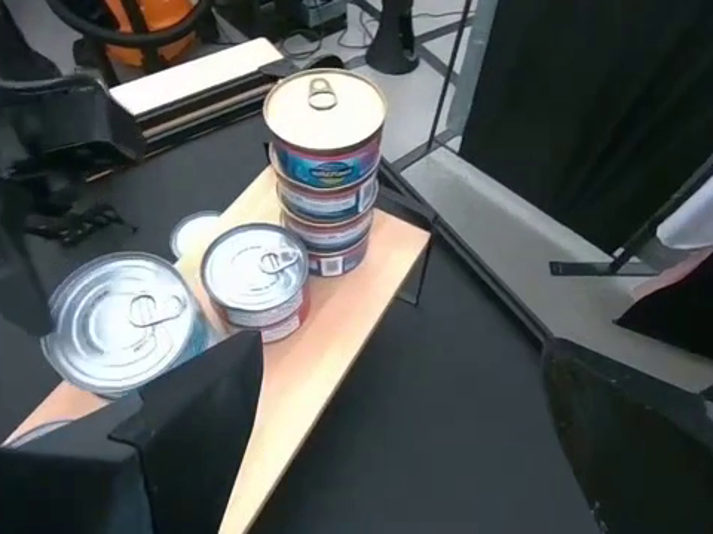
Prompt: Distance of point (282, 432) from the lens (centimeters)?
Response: 37.8 centimeters

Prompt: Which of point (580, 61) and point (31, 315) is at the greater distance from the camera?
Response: point (580, 61)

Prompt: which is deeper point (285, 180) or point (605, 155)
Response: point (605, 155)

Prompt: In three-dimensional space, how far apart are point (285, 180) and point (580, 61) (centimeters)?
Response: 125.0 centimeters

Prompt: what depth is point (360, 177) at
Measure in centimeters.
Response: 35.5 centimeters

